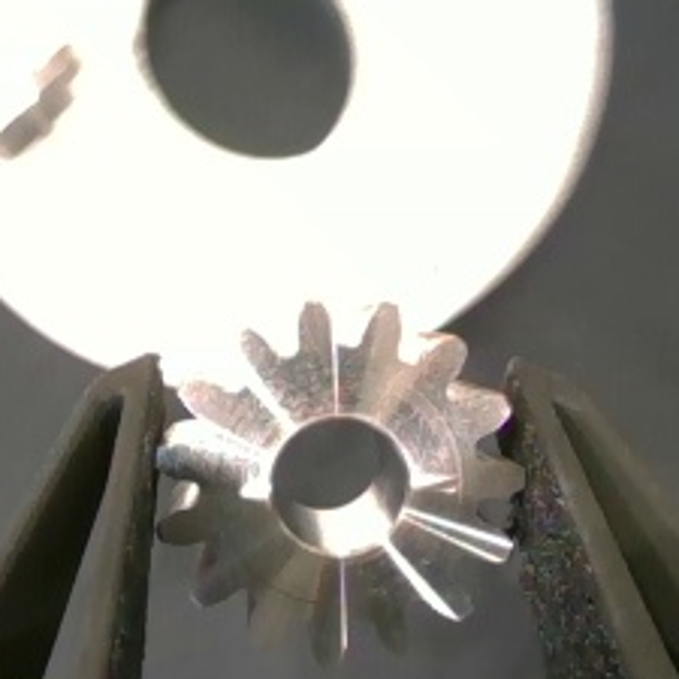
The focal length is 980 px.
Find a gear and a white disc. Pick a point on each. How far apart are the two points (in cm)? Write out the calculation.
Gear: at (339, 547), depth ≈ 10.8 cm
White disc: at (143, 236), depth ≈ 20.7 cm
Difference across the image ≈ 6.2 cm
Depth difference = 20.7 - 10.8 = 9.9 cm
Total distance = √(difference across the image² + depth difference²) = √(6.2² + 9.9²) = 11.7 cm
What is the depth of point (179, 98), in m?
0.209
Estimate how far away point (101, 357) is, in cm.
20.8
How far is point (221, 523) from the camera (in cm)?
10.8
